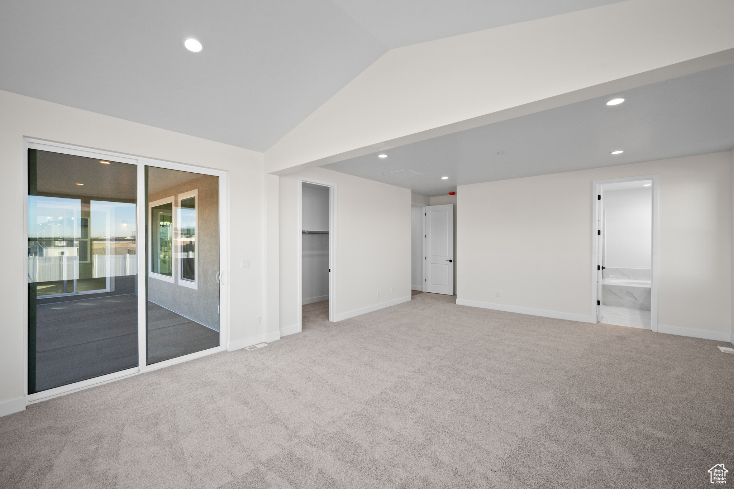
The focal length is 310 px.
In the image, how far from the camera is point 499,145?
3916 mm

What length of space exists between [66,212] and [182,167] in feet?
3.71

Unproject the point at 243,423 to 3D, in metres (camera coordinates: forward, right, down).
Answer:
(2.37, -0.95, 1.38)

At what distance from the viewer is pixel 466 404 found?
2621 millimetres

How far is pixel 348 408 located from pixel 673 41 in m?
3.11

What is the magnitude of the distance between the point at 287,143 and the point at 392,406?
10.3 feet

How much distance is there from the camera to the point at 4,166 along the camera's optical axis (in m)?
2.47

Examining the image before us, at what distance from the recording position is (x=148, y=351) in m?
3.34

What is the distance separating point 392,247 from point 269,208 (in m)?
3.12

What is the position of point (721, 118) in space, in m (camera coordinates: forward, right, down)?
(3.04, 3.49, -1.24)

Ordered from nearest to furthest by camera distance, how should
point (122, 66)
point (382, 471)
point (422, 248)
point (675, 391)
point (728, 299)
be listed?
point (382, 471), point (122, 66), point (675, 391), point (728, 299), point (422, 248)

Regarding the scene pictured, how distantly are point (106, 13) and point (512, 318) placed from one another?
6238mm

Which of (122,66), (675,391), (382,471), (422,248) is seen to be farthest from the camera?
(422,248)

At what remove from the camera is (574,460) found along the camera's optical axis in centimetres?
196

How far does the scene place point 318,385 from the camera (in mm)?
2984

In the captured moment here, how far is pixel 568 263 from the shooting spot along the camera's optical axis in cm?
546

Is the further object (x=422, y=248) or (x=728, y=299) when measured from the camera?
(x=422, y=248)

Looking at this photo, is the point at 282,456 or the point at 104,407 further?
the point at 104,407

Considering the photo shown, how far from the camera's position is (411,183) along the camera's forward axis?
6.50 metres

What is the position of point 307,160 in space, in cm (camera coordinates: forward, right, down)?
(356, -68, -97)

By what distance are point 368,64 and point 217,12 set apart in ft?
4.23

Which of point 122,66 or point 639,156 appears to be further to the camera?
point 639,156

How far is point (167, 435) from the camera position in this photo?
2.23 metres
